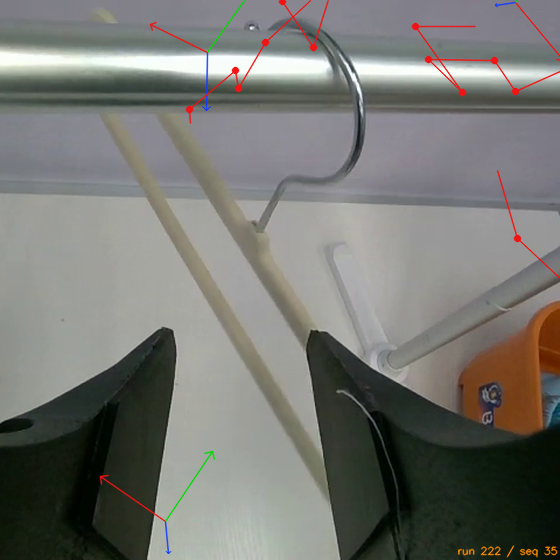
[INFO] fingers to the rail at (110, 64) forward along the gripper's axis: 2.4 cm.
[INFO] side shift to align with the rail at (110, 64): Left by 3.1 cm.
